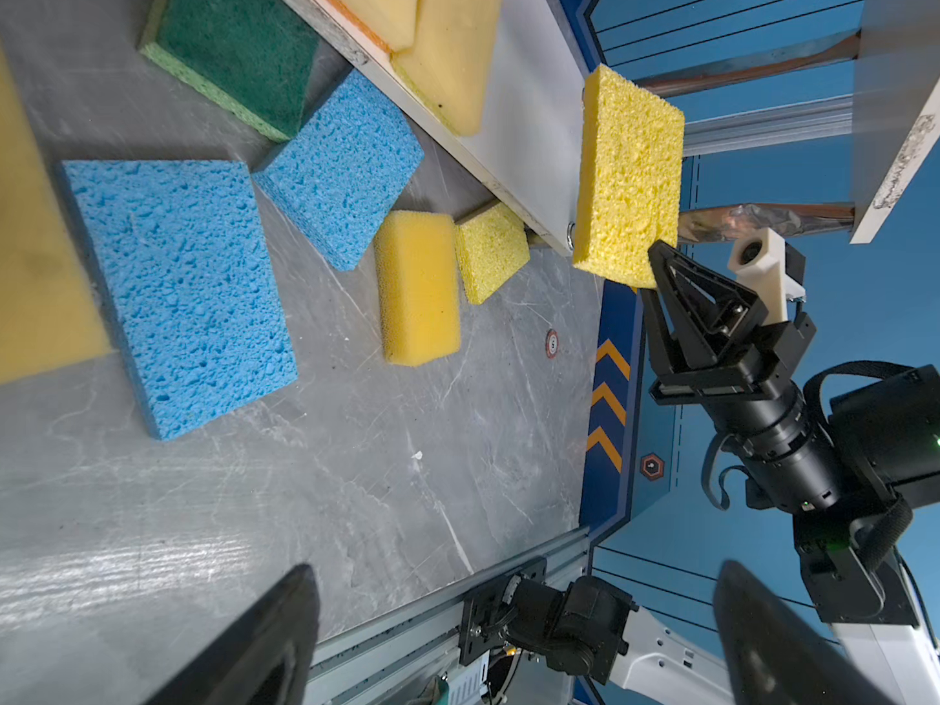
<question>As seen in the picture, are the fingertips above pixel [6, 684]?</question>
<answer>Yes.</answer>
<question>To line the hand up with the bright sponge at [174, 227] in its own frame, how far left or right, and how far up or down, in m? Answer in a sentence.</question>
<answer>The in-plane displacement from the gripper axis to the bright sponge at [174, 227] amounts to 0.162 metres left and 0.039 metres up.</answer>
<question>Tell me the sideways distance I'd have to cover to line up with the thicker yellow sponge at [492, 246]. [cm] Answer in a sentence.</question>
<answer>To line the gripper up with the thicker yellow sponge at [492, 246], it needs to move 2.1 centimetres left.</answer>
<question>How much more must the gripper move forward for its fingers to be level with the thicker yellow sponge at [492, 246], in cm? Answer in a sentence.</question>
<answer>In the pointing direction, the distance still to close between the jaws and the thicker yellow sponge at [492, 246] is 38.3 centimetres.</answer>
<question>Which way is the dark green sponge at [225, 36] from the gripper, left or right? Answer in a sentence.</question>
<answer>Measured against the claw, the dark green sponge at [225, 36] lies left.</answer>
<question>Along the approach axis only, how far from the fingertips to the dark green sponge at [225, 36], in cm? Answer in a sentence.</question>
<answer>The forward distance from the fingertips along the approach axis to the dark green sponge at [225, 36] is 20.0 centimetres.</answer>
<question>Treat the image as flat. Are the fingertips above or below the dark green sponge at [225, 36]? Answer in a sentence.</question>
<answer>The fingertips appear below the dark green sponge at [225, 36] in the image.</answer>
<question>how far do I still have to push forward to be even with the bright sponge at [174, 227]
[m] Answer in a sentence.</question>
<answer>Moving straight along its axis, the tool tip reaches the level of the bright sponge at [174, 227] after 0.150 metres.</answer>
